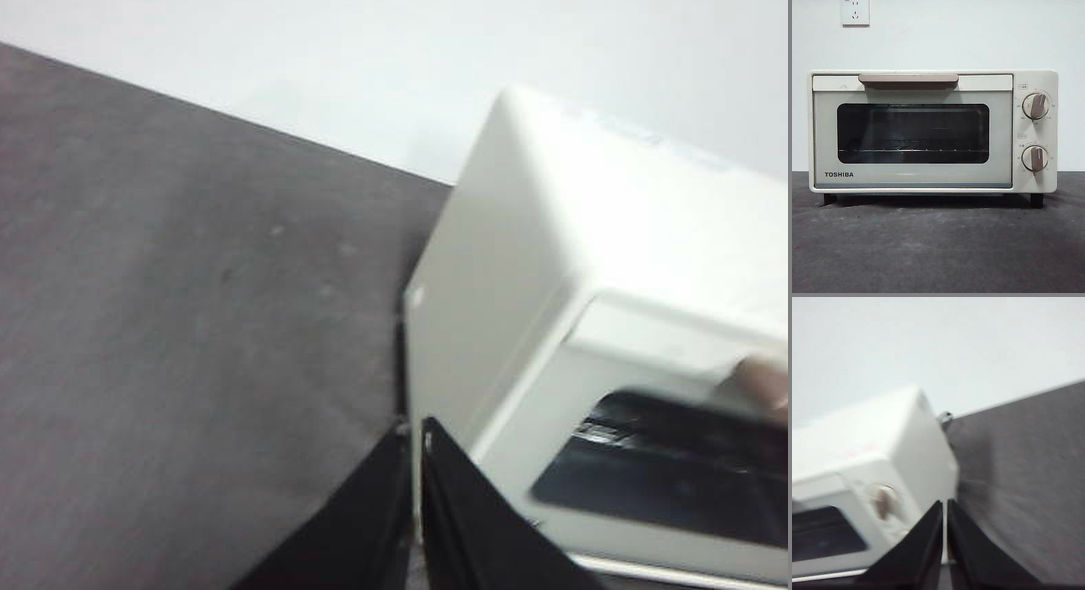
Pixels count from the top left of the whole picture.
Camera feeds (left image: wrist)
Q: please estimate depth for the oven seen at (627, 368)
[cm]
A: I'd estimate 25.3 cm.
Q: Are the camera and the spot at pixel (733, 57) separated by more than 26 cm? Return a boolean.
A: true
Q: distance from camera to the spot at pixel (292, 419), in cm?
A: Looks like 38.8 cm.
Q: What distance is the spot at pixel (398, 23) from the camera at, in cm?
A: Its depth is about 61.0 cm.
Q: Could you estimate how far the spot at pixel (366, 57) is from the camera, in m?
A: 0.631 m or so.
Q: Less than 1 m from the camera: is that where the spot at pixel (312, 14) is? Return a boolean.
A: true
